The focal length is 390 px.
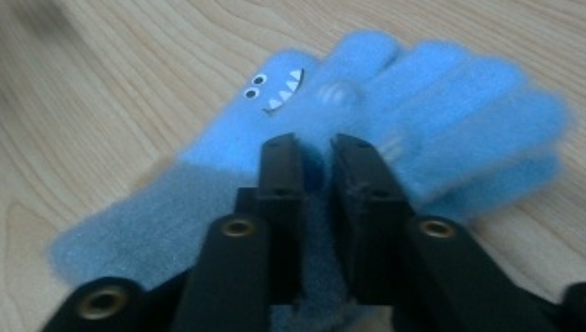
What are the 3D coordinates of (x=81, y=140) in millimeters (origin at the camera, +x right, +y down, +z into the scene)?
(-84, -10, 151)

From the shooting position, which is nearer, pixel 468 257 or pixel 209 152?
pixel 468 257

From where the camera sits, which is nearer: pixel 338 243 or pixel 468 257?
pixel 468 257

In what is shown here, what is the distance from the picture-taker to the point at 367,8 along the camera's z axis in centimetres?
16.3

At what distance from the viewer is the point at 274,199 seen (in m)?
0.073

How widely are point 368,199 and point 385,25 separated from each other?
0.355ft

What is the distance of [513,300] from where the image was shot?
0.176ft

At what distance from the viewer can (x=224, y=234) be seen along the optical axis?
6.9 cm

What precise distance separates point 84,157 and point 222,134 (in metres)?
0.075

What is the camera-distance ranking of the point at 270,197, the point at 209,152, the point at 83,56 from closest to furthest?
the point at 270,197, the point at 209,152, the point at 83,56

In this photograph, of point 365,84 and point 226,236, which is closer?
point 226,236

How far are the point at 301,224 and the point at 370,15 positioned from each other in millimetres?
118

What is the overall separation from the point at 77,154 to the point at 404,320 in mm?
133

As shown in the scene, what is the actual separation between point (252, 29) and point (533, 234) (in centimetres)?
12.8

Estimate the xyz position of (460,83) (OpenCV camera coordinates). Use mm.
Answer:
(44, -22, 104)

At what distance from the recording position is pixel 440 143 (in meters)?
0.097

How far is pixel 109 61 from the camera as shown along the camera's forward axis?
16.8cm

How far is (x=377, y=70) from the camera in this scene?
11.7 centimetres

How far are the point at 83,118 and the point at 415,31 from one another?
139mm

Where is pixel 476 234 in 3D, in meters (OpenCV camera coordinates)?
(0.047, 0.018, 0.104)

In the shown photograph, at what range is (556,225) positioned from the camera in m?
0.115

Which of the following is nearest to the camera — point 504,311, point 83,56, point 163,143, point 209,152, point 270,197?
point 504,311

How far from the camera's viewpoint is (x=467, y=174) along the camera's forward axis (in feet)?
0.308
